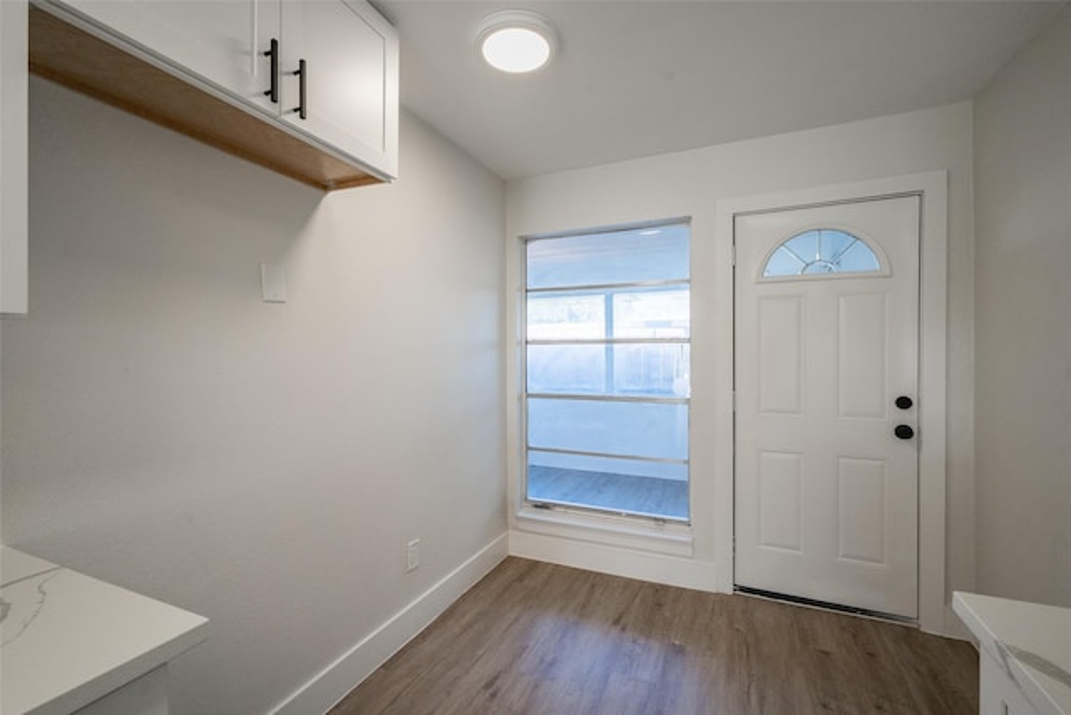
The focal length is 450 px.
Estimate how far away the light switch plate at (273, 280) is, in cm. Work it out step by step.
Edges: (273, 263), (273, 303)
Actual span: about 13.2 cm
Apparent span = 303 - 263 = 40 px
Distance from the camera = focal length * actual span / apparent span = 450 * 13.2 / 40 = 148.5 cm
